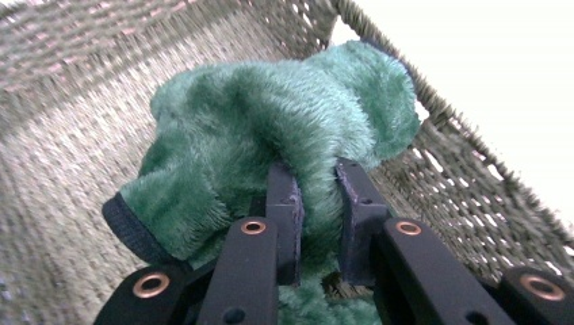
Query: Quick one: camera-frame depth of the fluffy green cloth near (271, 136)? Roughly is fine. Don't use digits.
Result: Ten centimetres.
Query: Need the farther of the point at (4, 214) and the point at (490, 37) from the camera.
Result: The point at (490, 37).
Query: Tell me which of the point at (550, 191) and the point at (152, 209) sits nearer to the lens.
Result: The point at (152, 209).
